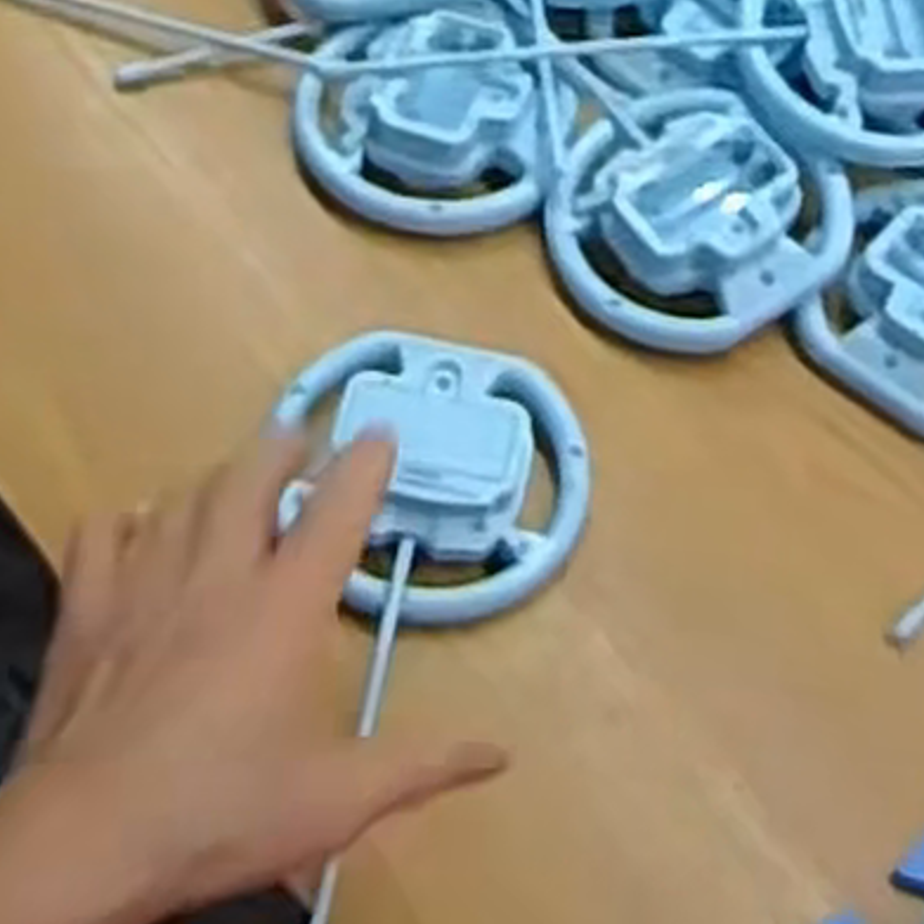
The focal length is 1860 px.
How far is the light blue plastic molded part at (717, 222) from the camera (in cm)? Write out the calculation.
Edges: (543, 222), (855, 222)
True span ≈ 10.9 cm
Span in pixels = 855 − 543 = 312 px
Depth = focal length × true span ÷ span in pixels = 1860 × 10.9 ÷ 312 = 65.0 cm
